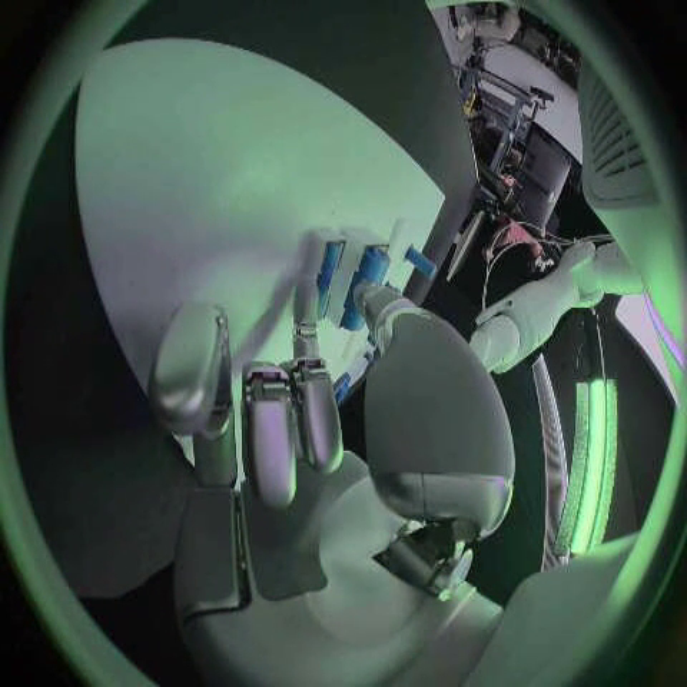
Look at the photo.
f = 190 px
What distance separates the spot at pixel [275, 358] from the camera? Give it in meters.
0.152m
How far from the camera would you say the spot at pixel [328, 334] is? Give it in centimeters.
20.4cm
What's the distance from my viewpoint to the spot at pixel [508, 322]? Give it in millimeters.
295mm
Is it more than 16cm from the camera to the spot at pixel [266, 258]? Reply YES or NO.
NO
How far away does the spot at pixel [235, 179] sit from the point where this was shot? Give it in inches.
2.5in
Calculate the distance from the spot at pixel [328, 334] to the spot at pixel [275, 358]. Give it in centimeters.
6.8cm
